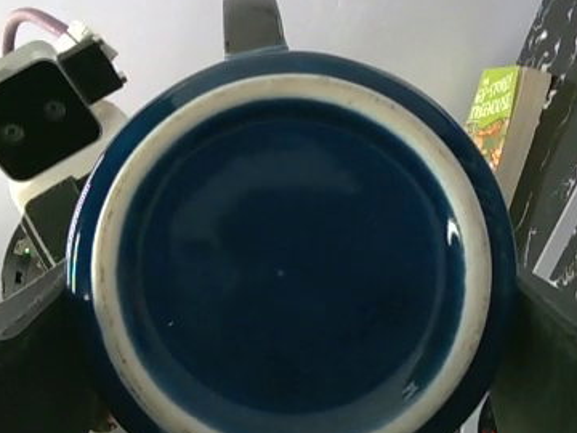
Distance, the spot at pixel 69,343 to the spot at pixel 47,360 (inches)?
roughly 0.4in

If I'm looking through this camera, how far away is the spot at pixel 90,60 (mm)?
roughly 241mm

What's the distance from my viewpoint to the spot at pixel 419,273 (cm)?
roughly 11.1cm

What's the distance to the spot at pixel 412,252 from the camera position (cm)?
roughly 11.0cm

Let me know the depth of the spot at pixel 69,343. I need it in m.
roughly 0.113m

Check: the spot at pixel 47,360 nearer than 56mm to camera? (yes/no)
no

